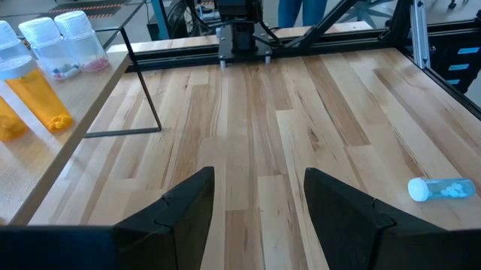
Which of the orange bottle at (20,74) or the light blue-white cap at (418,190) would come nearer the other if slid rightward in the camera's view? The orange bottle
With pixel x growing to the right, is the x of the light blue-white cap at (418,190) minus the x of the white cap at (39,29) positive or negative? Positive
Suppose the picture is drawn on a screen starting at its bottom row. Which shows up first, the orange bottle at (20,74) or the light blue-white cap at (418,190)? The light blue-white cap
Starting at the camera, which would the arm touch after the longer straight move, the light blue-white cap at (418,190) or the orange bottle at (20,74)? The light blue-white cap
